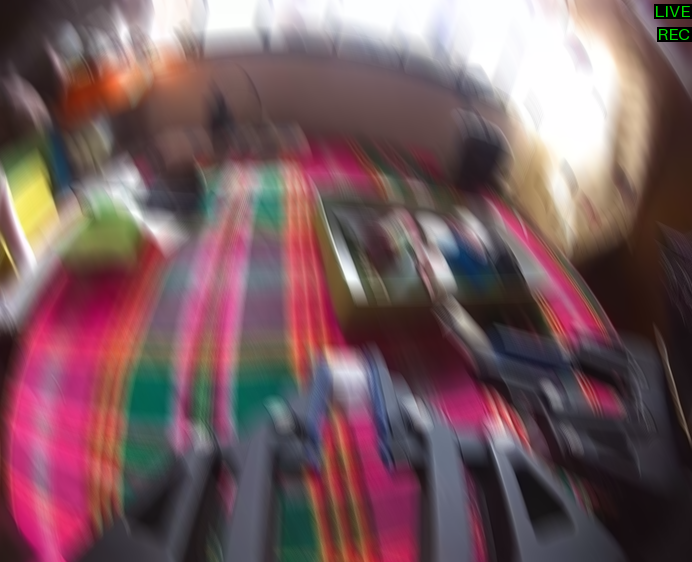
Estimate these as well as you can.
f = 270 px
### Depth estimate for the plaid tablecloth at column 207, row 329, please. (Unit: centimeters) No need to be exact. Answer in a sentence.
Along the camera's viewing axis, the plaid tablecloth at column 207, row 329 is 16 centimeters out.

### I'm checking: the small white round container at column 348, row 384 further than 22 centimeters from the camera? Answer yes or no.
no

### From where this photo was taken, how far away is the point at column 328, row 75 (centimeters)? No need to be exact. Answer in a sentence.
The image puts the point at column 328, row 75 at a depth of 40 centimeters.

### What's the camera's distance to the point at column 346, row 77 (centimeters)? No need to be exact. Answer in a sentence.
The z-distance from the camera to the point at column 346, row 77 is 41 centimeters.

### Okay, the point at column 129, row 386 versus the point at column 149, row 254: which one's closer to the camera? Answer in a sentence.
The nearer to the camera, of the point at column 129, row 386 and the point at column 149, row 254, is the point at column 129, row 386.

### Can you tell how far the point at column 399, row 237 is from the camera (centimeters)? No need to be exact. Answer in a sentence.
The depth of the point at column 399, row 237 is 22 centimeters.

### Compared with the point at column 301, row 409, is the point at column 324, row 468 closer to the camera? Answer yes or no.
no

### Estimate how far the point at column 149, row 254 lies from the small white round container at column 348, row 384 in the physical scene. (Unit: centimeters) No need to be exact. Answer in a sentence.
Between the small white round container at column 348, row 384 and the point at column 149, row 254, the distance is 21 centimeters.

